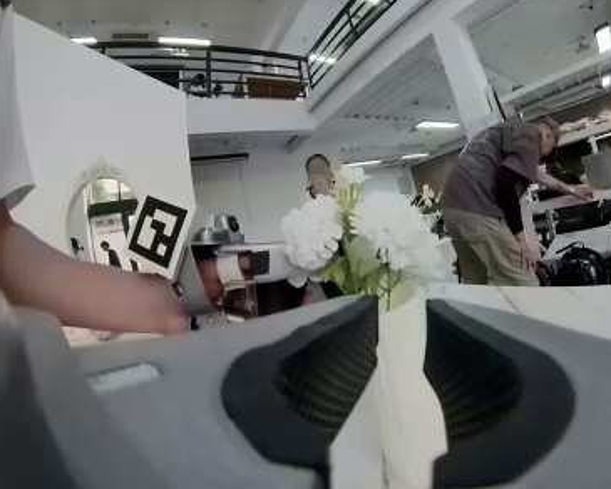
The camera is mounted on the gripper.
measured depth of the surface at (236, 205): 450.2 cm
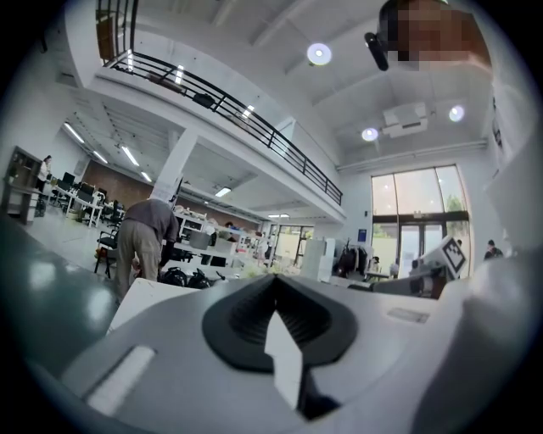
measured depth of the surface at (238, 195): 490.6 cm
